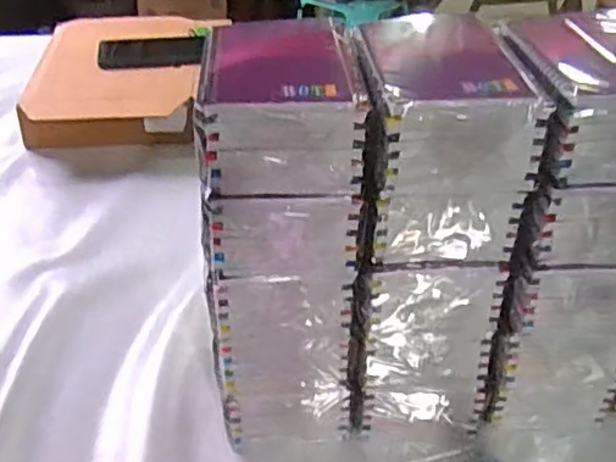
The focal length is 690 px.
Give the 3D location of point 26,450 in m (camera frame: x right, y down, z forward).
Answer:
(-0.213, 0.166, 0.513)

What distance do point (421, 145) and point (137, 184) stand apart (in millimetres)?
497

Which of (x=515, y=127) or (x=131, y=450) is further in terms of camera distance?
(x=131, y=450)

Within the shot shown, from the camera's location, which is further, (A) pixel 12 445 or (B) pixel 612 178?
(A) pixel 12 445

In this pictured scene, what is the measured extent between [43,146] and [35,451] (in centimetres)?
44.8

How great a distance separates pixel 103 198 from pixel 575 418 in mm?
542

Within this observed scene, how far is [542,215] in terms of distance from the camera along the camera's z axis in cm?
41.7

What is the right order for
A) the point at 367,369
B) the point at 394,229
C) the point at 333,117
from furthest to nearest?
the point at 367,369, the point at 394,229, the point at 333,117

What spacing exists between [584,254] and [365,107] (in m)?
0.170

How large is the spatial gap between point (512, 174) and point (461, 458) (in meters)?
0.234

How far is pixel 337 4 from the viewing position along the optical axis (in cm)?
201.9

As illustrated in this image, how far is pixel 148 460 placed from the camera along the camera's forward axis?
0.515m

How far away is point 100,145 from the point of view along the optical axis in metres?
0.845

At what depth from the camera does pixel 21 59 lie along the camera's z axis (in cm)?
112.9

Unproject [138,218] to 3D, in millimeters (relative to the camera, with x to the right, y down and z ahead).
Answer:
(-186, -13, 750)

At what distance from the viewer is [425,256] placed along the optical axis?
0.434 m

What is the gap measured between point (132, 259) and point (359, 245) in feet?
1.132

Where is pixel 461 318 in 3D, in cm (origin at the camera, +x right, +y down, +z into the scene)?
(10.4, 6.0, 47.1)

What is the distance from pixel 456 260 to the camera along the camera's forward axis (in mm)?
438

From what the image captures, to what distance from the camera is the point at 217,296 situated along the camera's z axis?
431 mm

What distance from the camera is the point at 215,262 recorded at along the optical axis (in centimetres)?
41.7

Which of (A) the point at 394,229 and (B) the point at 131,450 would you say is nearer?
(A) the point at 394,229

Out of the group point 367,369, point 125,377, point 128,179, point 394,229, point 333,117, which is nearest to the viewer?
point 333,117
